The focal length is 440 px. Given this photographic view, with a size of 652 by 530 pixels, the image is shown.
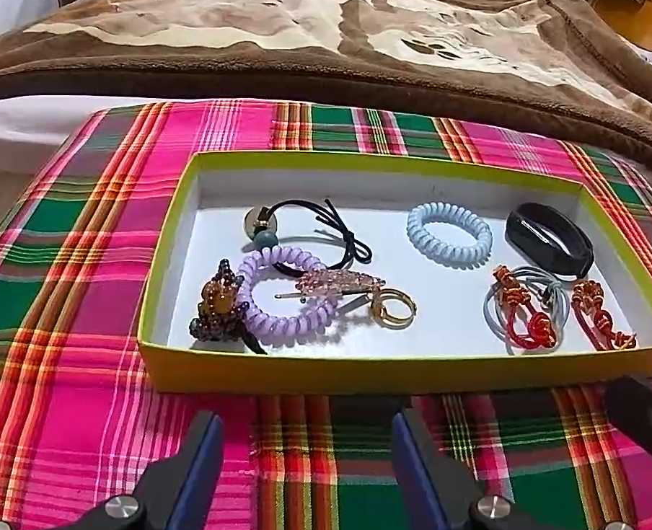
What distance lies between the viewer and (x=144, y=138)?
1.090 ft

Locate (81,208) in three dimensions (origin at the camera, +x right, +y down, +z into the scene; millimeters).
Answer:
(-161, -41, 263)

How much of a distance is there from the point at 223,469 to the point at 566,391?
0.169m

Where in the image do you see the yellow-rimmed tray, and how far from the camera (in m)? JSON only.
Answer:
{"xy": [384, 374], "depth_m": 0.171}

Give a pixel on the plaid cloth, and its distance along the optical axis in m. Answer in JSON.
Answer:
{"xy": [59, 388], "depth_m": 0.169}

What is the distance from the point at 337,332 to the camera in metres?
0.208

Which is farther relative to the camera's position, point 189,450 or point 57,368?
point 57,368

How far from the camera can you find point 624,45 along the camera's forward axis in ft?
3.176

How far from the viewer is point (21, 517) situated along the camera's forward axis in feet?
0.405

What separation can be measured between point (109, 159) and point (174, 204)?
132 millimetres

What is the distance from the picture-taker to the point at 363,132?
0.363m

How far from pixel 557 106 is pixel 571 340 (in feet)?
1.426

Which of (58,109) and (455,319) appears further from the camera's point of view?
(58,109)

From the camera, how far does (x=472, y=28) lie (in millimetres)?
1075

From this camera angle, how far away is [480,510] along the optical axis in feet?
0.236

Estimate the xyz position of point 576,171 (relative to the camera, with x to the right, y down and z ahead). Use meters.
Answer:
(0.238, -0.094, 0.368)

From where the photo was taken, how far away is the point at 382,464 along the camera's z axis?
0.540 ft

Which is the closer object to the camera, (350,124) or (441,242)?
(441,242)

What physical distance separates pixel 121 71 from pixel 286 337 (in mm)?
469
